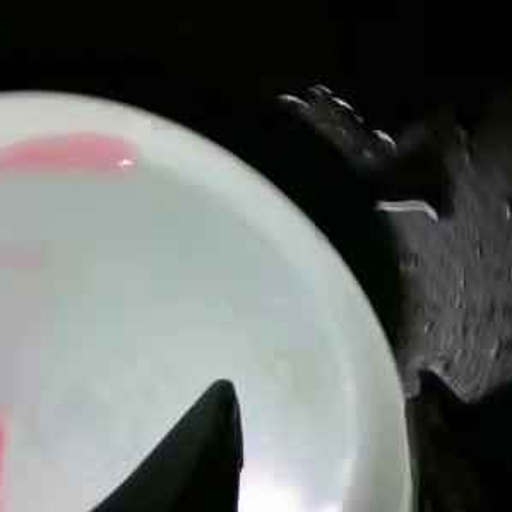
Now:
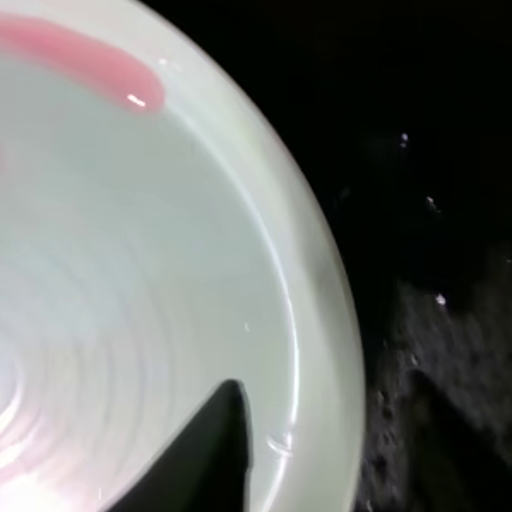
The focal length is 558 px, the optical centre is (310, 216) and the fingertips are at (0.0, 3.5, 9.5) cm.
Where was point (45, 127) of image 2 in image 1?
[63, 214]
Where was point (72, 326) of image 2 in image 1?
[152, 352]
